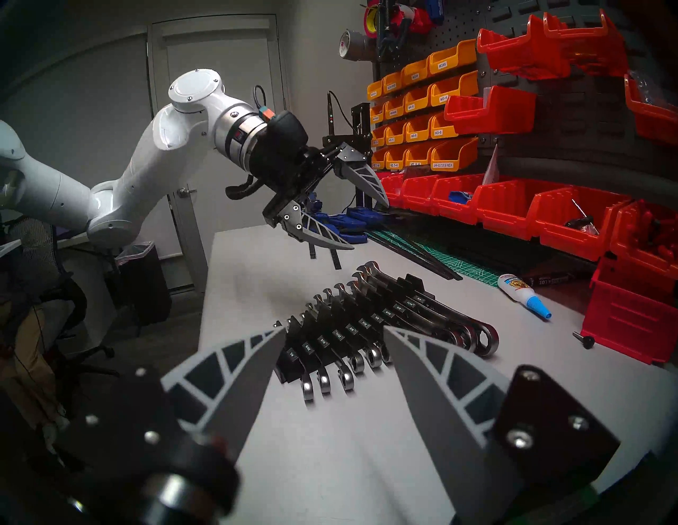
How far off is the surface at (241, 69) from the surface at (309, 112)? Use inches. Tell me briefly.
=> A string stretched from the surface at (309, 112) to the surface at (241, 69) would measure 32.6 inches.
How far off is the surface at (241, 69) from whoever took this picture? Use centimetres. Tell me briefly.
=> The surface at (241, 69) sits 194.5 centimetres from the camera.
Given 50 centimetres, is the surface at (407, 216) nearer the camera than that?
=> nope
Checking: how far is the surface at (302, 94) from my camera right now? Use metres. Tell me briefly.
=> From the viewpoint of this photo, the surface at (302, 94) is 1.808 metres away.
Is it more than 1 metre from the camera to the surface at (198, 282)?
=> yep
